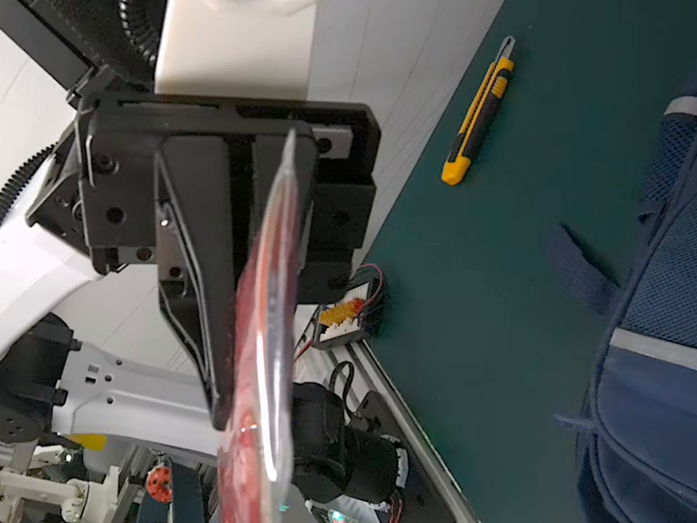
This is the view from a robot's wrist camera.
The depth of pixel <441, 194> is 73.1 centimetres.
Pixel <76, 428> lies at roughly 44.4 centimetres from the camera.
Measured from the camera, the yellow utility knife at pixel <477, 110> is 70.5 centimetres away.
